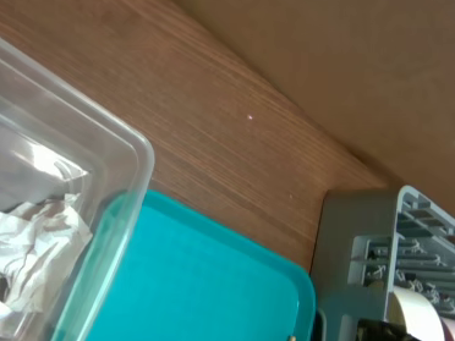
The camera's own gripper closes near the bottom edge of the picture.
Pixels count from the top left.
How far does the hand need to go straight ahead to be even with the teal tray near column 210, row 300? (Unit: cm) Round it. Just the number. 27
Does the teal tray near column 210, row 300 lie left or right of the jaws? right
